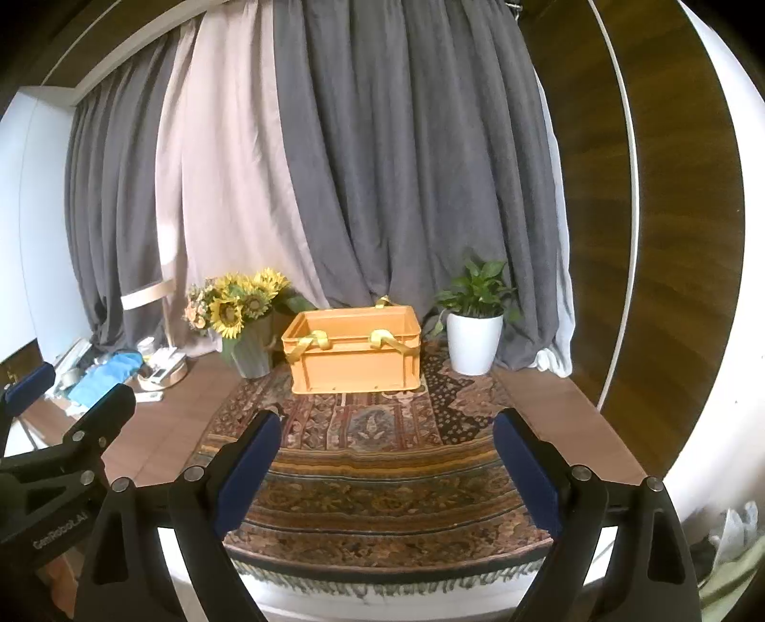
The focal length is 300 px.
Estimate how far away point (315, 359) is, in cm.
62.0
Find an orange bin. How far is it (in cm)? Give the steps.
Pixel: (338, 350)
Edge pixels: (285, 353), (419, 347)
Apparent size = √((419 - 285)² + (353 - 347)²) = 134 px
Physical size ≈ 28.2 cm
Depth = focal length × physical size / apparent size = 300 × 28.2 / 134 = 63.1 cm
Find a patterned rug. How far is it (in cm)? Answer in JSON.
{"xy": [383, 489], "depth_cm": 40.1}
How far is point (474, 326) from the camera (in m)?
0.643
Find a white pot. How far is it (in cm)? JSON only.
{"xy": [474, 338], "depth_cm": 65.8}
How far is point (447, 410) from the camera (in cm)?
58.0
